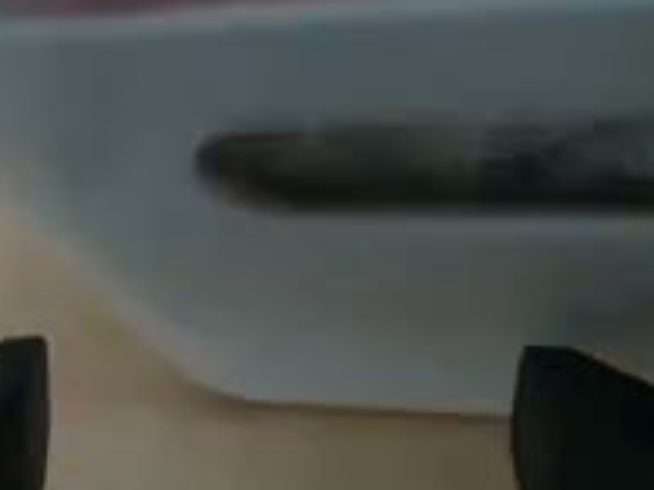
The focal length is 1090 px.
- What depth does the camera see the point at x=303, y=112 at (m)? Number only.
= 0.081
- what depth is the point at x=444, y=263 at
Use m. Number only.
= 0.100
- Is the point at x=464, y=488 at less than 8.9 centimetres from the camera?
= No.
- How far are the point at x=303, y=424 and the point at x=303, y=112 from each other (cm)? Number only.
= 7.1
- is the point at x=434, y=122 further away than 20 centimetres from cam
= No.
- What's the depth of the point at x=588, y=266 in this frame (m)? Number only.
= 0.098
